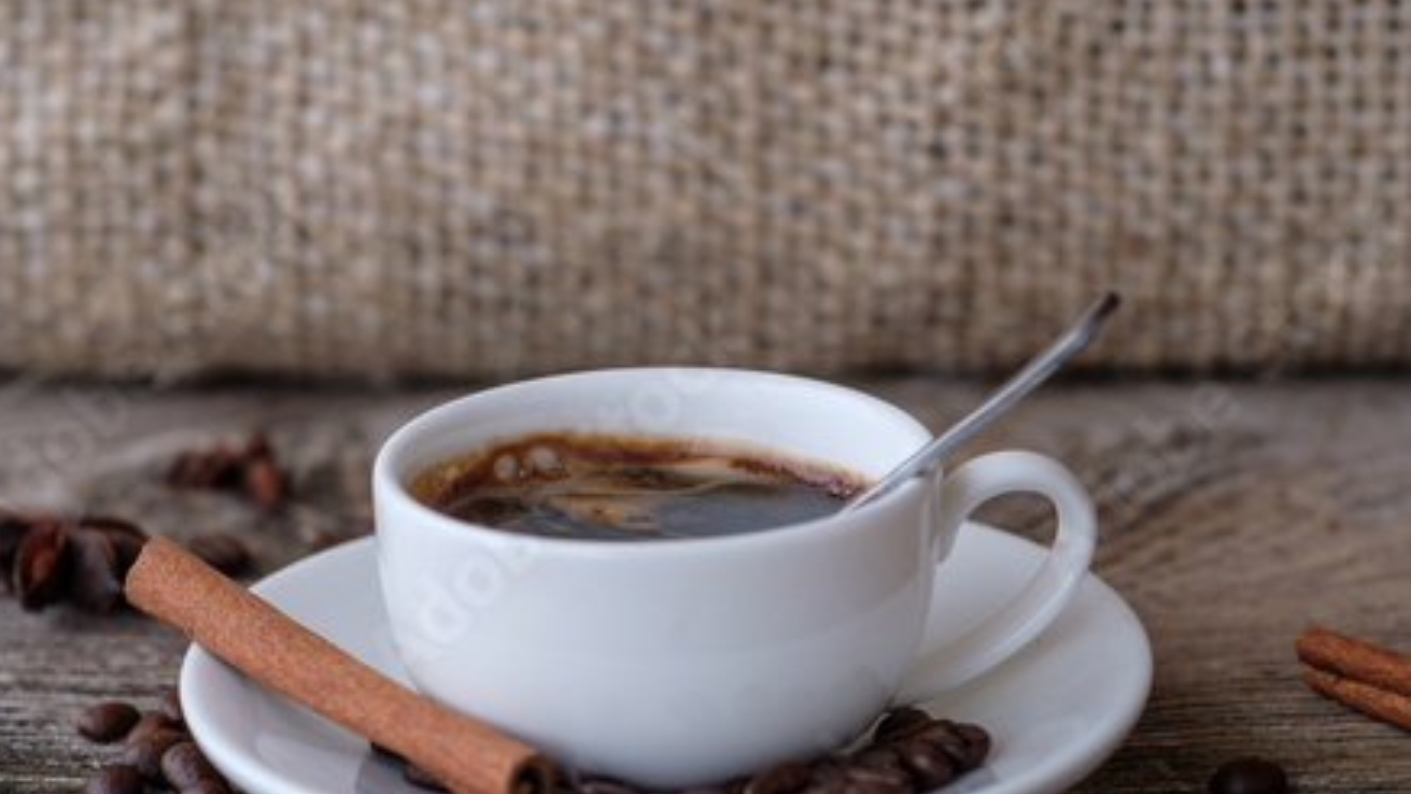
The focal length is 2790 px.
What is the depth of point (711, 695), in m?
0.395
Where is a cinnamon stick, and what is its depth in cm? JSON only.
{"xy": [340, 685], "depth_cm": 42.0}
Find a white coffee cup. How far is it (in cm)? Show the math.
Position in the image: (699, 601)
Edges: (382, 589), (1086, 569)
Apparent span = √((1086 - 382)² + (589 - 569)²) = 704 px
Real span ≈ 10.1 cm
Distance = focal length · real span / apparent span = 2790 · 10.1 / 704 = 40.0 cm
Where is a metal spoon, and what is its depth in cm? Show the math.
Position in the image: (992, 405)
Edges: (841, 514), (1118, 301)
Apparent span = √((1118 - 841)² + (514 - 301)²) = 349 px
Real span ≈ 5.1 cm
Distance = focal length · real span / apparent span = 2790 · 5.1 / 349 = 40.8 cm
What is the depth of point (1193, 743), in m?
0.443
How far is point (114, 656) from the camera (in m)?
0.499
